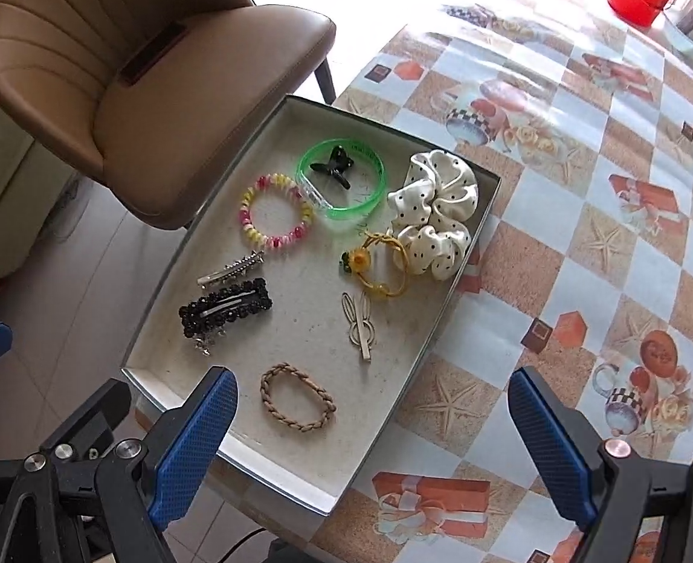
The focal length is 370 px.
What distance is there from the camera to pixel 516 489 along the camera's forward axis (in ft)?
0.796

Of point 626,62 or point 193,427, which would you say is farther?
point 626,62

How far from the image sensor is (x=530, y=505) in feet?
0.776

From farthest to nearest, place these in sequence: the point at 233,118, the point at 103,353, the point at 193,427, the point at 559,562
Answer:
the point at 103,353 → the point at 233,118 → the point at 559,562 → the point at 193,427

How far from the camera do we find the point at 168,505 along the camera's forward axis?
71mm

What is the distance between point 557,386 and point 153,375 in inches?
13.81

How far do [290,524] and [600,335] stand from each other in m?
0.304

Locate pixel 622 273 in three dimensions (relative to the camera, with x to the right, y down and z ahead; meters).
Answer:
(0.248, -0.006, 0.269)

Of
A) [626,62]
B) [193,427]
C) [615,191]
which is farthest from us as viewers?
[626,62]

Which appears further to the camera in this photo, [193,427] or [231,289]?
[231,289]

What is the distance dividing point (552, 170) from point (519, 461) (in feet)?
0.857

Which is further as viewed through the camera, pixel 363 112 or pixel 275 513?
pixel 363 112

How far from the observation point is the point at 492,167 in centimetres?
30.9

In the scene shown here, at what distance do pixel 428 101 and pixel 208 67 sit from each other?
441 millimetres

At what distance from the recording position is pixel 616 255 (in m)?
0.273

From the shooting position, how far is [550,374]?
0.261 meters

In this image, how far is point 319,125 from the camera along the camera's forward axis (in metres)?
0.324

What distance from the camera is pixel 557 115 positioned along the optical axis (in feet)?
1.025

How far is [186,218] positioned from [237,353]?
1.060 ft

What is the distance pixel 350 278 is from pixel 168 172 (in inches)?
15.03

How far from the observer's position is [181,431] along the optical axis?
8.7cm

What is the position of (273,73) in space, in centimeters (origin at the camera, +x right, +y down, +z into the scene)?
(-12.3, -33.8, 53.1)

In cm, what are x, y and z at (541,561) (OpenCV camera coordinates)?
(16.1, 24.4, 21.8)
